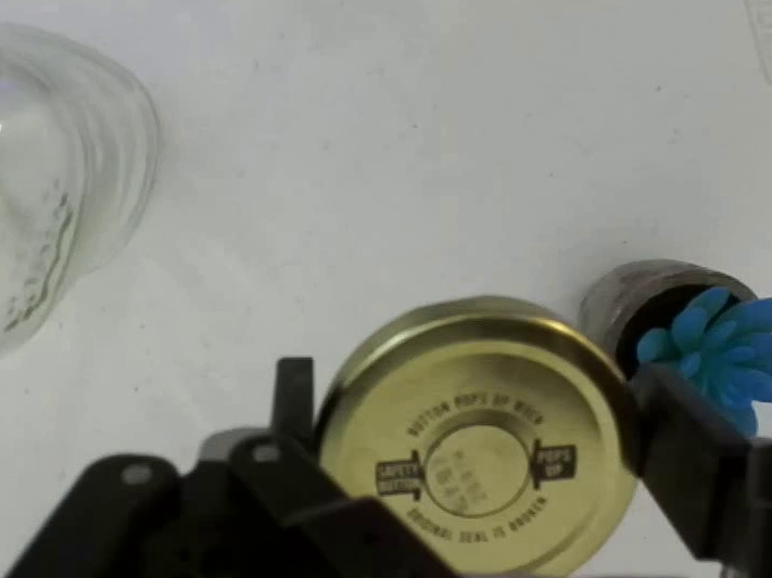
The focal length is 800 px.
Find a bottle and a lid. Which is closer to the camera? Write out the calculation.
Bottle: pixel (34, 190), depth ≈ 18.1 cm
Lid: pixel (479, 473), depth ≈ 15.2 cm
Compare the depths: 15.2 < 18.1
Answer: lid
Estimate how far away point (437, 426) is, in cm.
14.9
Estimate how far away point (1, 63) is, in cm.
18.2
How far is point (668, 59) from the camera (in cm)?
31.3
